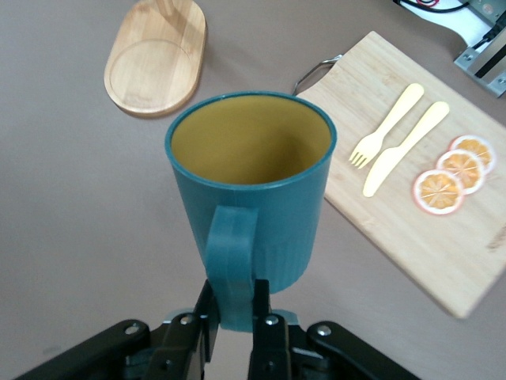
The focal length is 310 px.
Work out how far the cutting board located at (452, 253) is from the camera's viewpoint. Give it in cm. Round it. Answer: 36 cm.
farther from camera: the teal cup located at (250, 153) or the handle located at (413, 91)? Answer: The handle.
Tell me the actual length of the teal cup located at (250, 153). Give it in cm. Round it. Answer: 11 cm.
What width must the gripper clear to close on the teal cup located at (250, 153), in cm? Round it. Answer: 7 cm.
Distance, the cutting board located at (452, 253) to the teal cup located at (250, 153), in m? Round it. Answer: 0.31 m.
